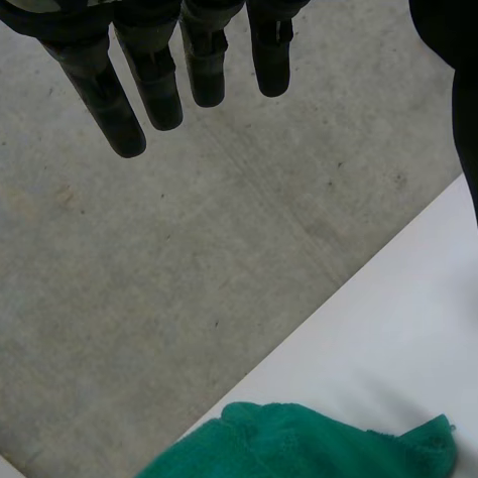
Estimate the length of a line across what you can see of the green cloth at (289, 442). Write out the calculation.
Actual span ~ 21.6 cm
Edge pixels: (176, 442), (455, 442)
Apparent span = 455 - 176 = 279 px
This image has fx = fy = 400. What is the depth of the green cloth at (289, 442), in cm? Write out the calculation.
Depth = focal length * actual span / apparent span = 400 * 21.6 / 279 = 31.0 cm
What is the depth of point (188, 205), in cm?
64.8
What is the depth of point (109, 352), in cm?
62.4
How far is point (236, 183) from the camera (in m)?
0.665
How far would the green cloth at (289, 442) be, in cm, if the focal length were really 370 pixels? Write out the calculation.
Depth = focal length * actual span / apparent span = 370 * 21.6 / 279 = 28.6 cm
